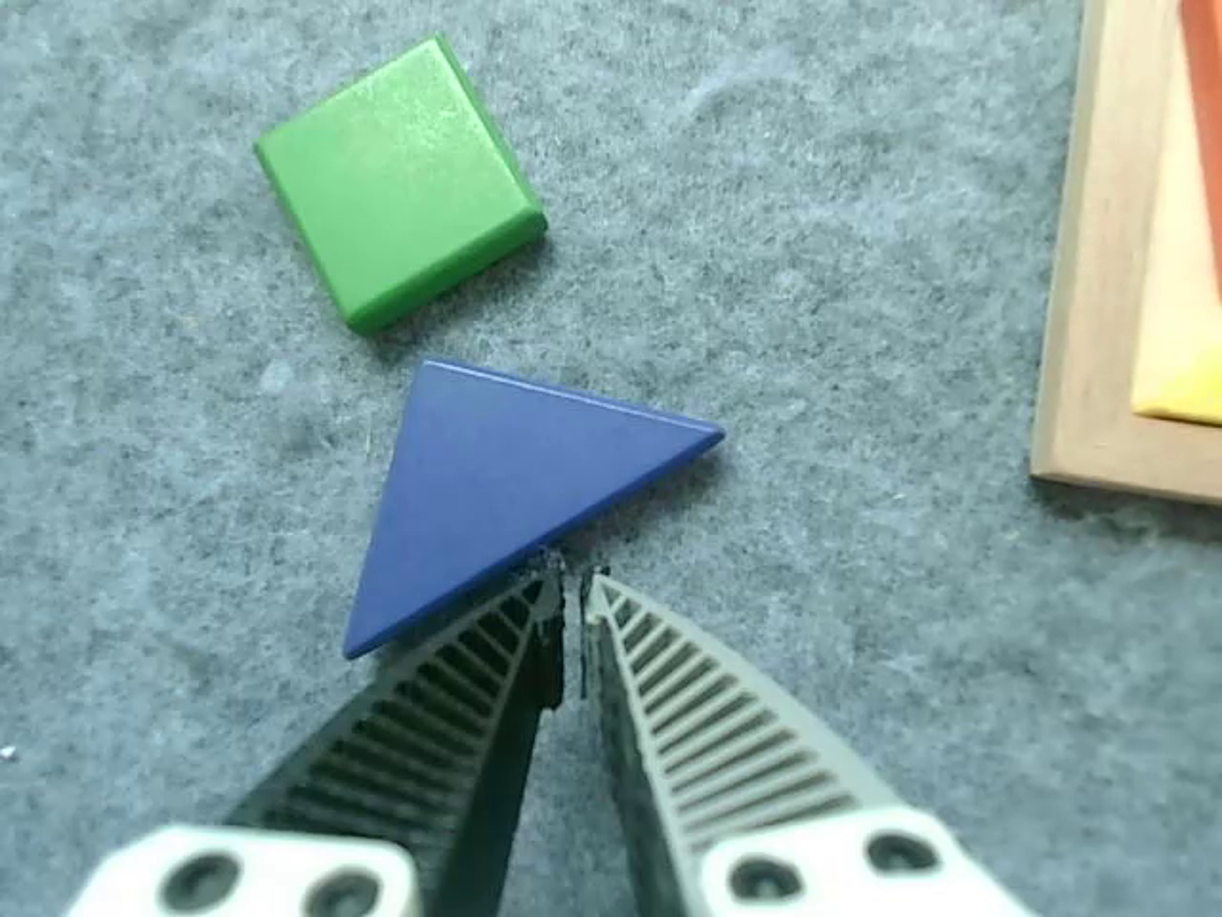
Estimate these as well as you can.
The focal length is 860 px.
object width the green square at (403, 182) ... 34 mm
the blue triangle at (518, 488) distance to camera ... 127 mm
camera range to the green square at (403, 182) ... 134 mm
